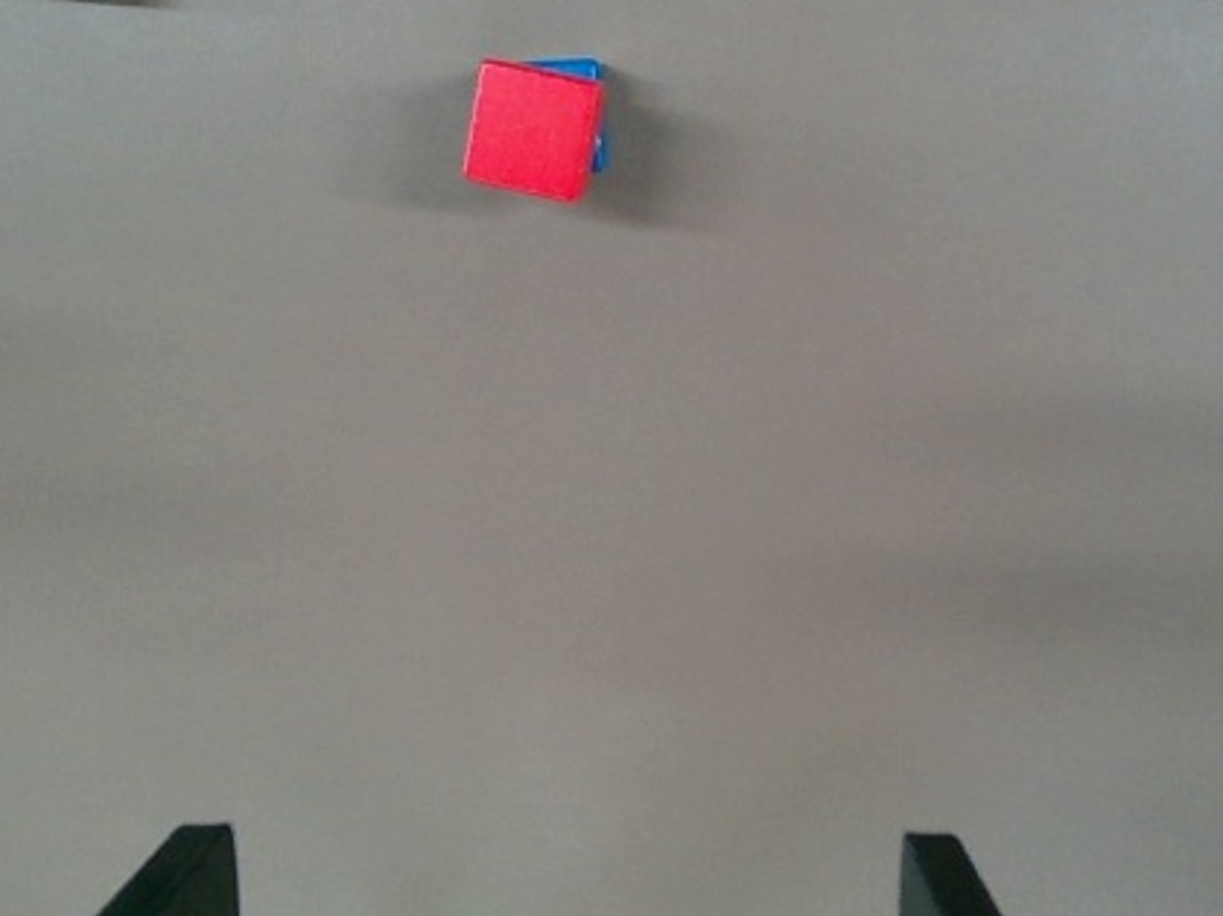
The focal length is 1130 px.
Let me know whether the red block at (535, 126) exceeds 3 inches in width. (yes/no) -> no
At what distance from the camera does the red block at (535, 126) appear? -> Maybe 18 inches.
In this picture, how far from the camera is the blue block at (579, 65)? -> 20 inches from the camera.
